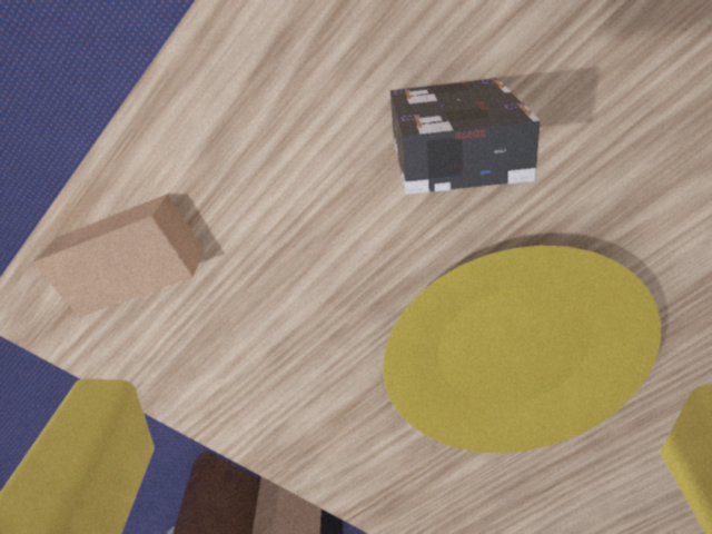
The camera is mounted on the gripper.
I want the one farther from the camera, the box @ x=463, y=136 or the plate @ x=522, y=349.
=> plate
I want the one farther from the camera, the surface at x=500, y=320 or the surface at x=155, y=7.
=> surface at x=155, y=7
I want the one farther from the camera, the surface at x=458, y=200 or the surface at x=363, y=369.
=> surface at x=363, y=369
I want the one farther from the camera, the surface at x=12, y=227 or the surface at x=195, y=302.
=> surface at x=12, y=227
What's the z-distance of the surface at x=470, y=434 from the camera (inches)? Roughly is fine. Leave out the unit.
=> 19
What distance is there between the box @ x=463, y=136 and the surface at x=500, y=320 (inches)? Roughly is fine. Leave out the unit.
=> 8
